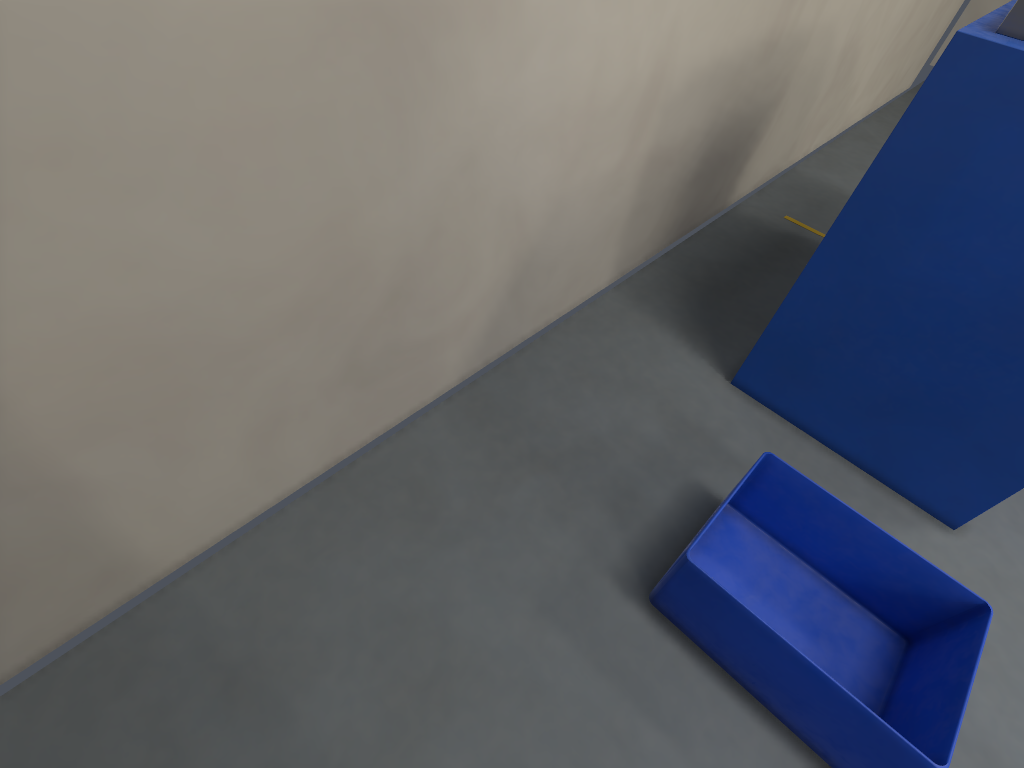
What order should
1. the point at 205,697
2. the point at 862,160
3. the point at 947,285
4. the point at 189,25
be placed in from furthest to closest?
the point at 862,160, the point at 947,285, the point at 205,697, the point at 189,25

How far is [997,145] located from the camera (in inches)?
40.00

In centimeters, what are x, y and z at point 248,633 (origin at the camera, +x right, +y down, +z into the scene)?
(-54.3, 51.4, 108.9)

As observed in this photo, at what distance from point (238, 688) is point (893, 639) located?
4.684 ft

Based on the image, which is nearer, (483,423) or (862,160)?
(483,423)

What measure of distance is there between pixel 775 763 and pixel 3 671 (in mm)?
1473

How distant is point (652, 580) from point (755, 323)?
112.6cm

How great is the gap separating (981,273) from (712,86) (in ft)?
3.12

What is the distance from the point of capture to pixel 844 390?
146.8cm

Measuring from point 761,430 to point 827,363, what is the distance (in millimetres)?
271

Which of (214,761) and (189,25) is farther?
(214,761)

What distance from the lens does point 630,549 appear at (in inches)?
51.40

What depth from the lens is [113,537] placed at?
974 mm

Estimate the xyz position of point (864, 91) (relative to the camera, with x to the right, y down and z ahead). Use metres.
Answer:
(2.077, -1.724, 3.114)

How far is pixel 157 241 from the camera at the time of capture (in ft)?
2.38

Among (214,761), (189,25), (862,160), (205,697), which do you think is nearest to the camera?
(189,25)

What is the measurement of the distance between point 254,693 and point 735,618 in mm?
942

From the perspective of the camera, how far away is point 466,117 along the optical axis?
3.274ft

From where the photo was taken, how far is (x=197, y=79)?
648mm

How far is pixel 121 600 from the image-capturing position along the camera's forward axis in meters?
1.09

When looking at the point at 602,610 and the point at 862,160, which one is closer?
the point at 602,610

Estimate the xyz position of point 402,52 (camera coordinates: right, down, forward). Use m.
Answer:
(-0.171, -0.517, 0.825)

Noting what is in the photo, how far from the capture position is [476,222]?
120.4 cm
